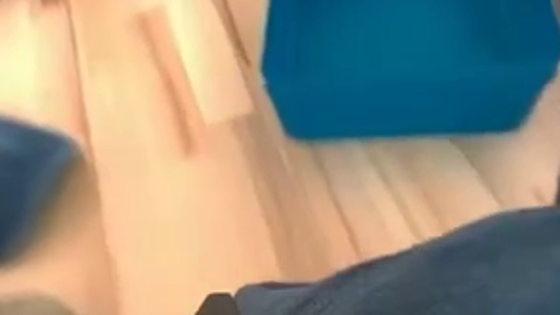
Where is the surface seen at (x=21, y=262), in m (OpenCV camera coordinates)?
(-0.191, 0.077, 0.431)

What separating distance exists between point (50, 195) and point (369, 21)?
0.993 feet

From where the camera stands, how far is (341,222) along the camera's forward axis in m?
0.425

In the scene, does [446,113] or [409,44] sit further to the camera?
[409,44]

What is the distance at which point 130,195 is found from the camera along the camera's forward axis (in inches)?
18.11

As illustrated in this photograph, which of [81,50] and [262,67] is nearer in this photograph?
[262,67]

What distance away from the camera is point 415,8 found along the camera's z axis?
556mm

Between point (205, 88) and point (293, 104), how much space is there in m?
0.113

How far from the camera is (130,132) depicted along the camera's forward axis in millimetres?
503

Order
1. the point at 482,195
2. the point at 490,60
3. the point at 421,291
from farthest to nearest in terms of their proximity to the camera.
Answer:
the point at 490,60 > the point at 482,195 > the point at 421,291

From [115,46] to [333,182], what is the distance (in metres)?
0.261

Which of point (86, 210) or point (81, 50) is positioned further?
point (81, 50)

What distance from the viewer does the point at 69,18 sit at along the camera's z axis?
0.617 m

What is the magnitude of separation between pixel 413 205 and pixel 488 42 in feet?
0.538

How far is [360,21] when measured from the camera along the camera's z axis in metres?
0.554

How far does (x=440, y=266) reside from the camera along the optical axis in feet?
0.253

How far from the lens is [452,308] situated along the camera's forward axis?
70 mm

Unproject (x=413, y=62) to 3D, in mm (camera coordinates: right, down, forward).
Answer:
(101, -73, 516)

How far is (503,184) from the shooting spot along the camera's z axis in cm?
43.1

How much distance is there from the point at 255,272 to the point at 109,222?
0.120 metres

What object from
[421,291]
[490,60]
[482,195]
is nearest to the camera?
[421,291]

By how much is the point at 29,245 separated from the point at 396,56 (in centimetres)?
32.4

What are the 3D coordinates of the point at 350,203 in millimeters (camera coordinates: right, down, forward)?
(47, 32, 435)
